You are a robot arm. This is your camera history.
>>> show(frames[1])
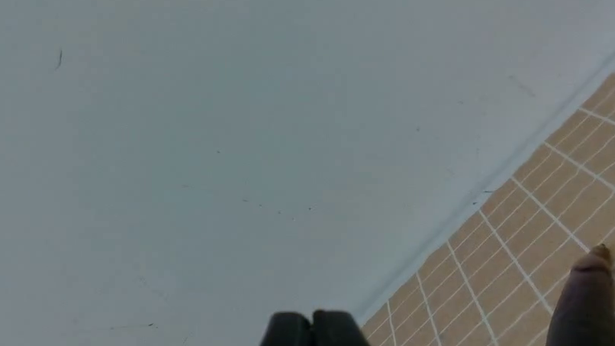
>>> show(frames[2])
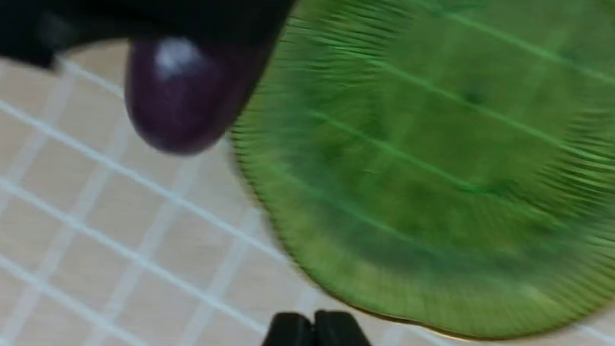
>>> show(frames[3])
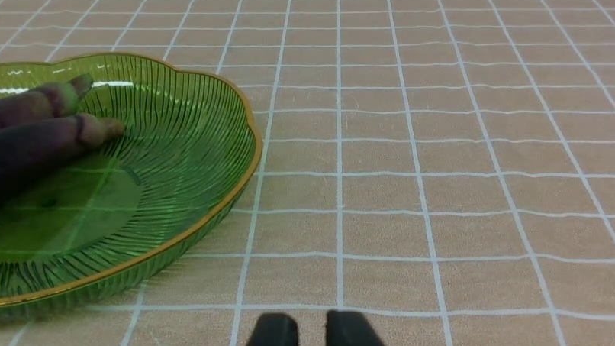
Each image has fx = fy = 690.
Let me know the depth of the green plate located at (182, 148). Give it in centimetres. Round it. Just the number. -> 43
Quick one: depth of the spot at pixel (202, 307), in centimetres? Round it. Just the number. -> 32
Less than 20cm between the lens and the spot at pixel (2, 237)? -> Nope
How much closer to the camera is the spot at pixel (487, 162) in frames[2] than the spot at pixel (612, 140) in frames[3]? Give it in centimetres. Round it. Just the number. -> 8
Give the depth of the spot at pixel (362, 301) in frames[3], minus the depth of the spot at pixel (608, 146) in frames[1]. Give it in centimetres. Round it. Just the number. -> -28
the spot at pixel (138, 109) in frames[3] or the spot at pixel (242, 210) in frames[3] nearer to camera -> spot at pixel (242, 210) in frames[3]
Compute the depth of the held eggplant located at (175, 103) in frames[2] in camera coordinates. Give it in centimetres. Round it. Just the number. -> 22
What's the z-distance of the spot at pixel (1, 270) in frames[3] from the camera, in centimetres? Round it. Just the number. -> 34
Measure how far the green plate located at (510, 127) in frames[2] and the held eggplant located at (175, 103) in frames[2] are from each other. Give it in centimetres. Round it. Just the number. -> 21
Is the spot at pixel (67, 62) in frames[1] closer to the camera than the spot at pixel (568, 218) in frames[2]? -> Nope
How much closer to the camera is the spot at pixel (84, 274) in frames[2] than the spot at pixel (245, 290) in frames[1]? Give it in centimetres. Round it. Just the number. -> 32
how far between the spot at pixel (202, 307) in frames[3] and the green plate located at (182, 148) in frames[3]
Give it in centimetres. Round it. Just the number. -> 14
